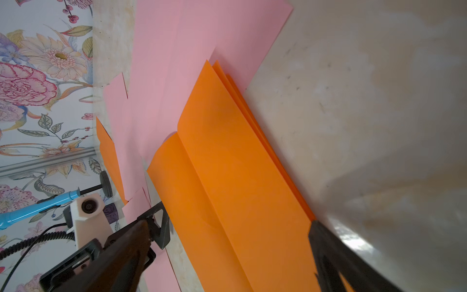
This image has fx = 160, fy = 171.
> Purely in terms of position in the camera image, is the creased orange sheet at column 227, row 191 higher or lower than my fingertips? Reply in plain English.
In the camera image, the creased orange sheet at column 227, row 191 appears higher than the fingertips.
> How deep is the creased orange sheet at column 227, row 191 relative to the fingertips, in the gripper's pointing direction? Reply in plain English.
5.2 cm ahead.
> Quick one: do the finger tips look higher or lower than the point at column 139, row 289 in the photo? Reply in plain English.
The finger tips are higher in the photo.
